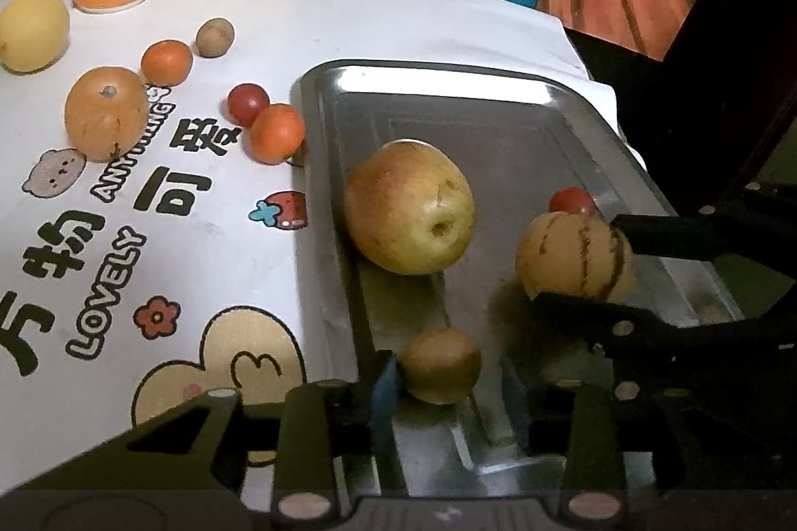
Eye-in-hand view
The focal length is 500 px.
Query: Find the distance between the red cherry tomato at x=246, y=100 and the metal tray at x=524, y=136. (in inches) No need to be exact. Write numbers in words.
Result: seven inches
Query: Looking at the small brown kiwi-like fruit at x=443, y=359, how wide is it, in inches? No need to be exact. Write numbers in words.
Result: one inch
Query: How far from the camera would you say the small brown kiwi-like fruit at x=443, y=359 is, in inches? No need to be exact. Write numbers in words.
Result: six inches
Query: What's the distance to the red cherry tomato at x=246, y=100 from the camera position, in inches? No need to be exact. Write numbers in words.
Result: ten inches
